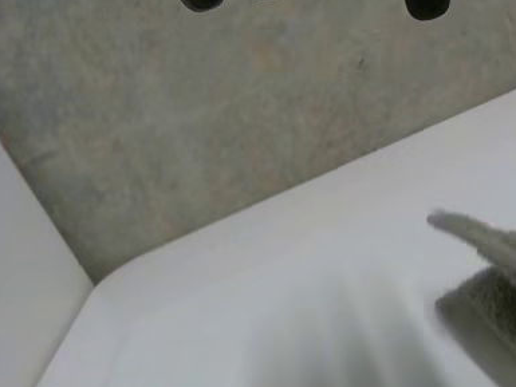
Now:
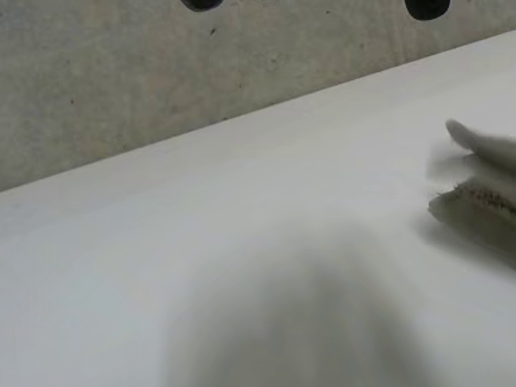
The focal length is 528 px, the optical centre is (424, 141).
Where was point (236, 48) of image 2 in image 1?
[382, 80]
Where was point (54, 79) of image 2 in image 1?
[225, 126]
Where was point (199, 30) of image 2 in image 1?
[348, 66]
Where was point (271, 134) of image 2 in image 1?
[430, 161]
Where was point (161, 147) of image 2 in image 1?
[323, 182]
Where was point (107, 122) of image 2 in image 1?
[272, 162]
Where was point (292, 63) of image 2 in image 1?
[434, 89]
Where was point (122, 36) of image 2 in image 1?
[281, 80]
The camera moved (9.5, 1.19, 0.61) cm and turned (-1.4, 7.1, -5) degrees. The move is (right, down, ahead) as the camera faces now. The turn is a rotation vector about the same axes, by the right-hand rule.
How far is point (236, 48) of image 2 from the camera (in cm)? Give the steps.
In image 1: (382, 80)
Lens distortion: small
With the camera's turn undone = (382, 80) rotated by (1.4, -7.1, 5) degrees = (321, 59)
Shift in x = 321 − 236 = 85 px
Pixels from centre = 321 − 424 = -103 px
Depth = (focal length × move right − pixels from centre × move ahead) / shift = (528 × 9.5 − (-103) × 0.61) / 85 = (5016 − (-62.83)) / 85 = 5078.83 / 85 = 59.8 cm
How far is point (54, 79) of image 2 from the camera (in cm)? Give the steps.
In image 1: (225, 126)
Lens distortion: too large to triangulate
Depth by eye ≈ 52.6 cm
